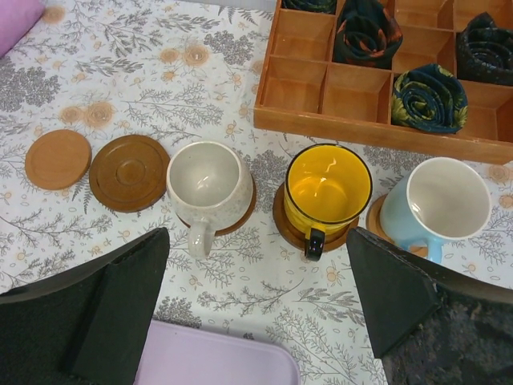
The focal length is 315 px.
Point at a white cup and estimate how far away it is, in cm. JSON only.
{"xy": [207, 181], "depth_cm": 40.2}
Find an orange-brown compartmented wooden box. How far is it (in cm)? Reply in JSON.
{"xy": [376, 76], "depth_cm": 42.6}
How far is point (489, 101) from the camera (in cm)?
43.5
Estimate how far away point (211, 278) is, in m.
0.38
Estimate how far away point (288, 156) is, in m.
0.43
